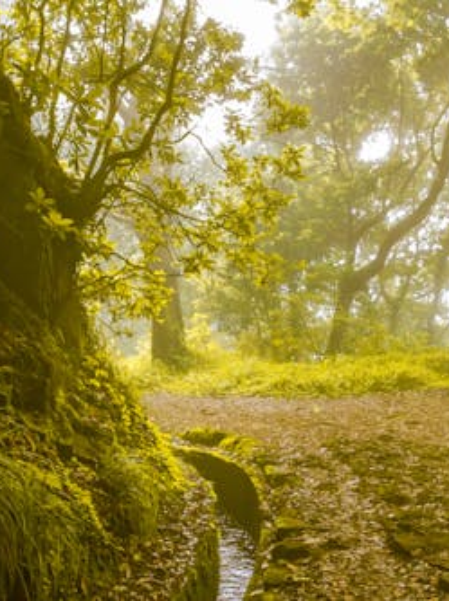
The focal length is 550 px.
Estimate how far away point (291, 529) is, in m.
4.91
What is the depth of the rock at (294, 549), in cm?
444.1
